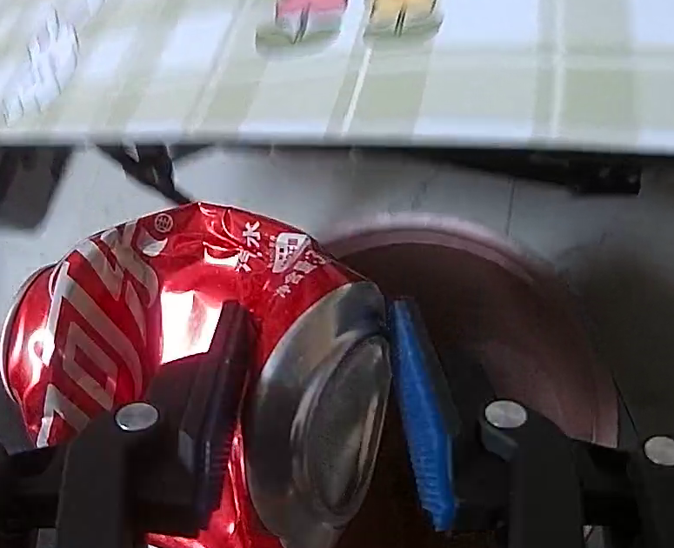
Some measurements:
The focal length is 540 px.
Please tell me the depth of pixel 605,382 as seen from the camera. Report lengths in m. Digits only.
0.244

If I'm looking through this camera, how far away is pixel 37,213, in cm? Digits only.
103.1

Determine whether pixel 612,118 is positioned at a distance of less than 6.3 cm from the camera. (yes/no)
no

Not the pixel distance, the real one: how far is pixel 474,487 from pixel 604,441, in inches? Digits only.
8.2

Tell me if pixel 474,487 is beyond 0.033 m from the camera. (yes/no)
yes

